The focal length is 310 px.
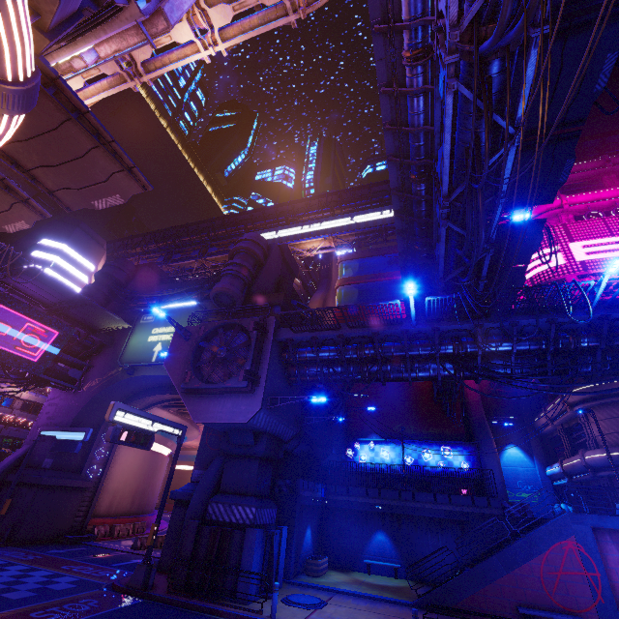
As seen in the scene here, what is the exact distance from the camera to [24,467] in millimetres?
25109

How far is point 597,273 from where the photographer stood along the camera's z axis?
2419 centimetres

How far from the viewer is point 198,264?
57.6m

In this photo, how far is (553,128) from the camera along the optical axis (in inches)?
202

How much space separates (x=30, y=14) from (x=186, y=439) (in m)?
47.5

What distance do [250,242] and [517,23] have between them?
24.4m

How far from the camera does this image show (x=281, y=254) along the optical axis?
32.7 m

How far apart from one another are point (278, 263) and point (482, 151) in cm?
2323

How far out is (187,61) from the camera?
54.9 feet

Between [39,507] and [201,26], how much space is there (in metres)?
33.4

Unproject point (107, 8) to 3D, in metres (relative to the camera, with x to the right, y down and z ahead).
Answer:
(-6.18, -9.23, 9.48)

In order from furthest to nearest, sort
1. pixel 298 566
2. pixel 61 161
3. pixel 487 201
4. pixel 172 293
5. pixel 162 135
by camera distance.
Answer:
1. pixel 162 135
2. pixel 172 293
3. pixel 298 566
4. pixel 487 201
5. pixel 61 161

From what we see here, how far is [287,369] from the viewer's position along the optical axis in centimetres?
1945

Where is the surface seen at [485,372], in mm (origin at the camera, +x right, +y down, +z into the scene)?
(8774, 3166, 15469)

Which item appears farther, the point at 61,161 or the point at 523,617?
the point at 523,617

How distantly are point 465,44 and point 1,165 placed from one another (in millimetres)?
88914

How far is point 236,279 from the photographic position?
82.6 feet

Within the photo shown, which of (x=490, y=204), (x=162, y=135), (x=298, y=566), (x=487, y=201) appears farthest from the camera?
(x=162, y=135)

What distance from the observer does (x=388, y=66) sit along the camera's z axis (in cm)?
1194

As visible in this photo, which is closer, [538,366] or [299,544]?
[538,366]

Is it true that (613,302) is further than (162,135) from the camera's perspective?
No

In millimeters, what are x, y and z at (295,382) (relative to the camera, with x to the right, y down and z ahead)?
(-887, 4619, 19578)

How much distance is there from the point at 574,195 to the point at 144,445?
4203 cm
